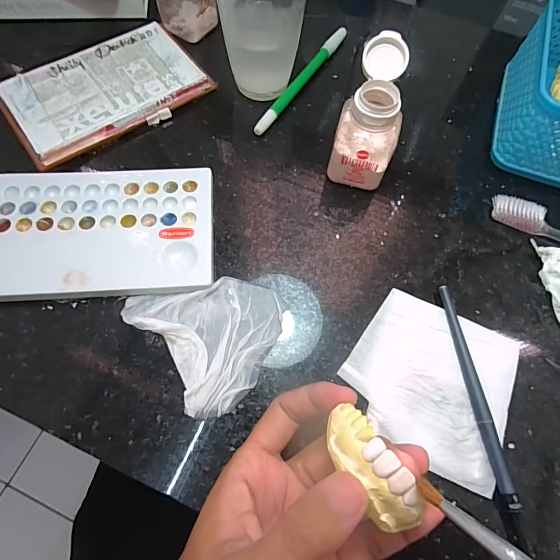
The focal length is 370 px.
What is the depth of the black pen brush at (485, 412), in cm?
22.1
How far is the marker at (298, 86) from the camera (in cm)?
31.6
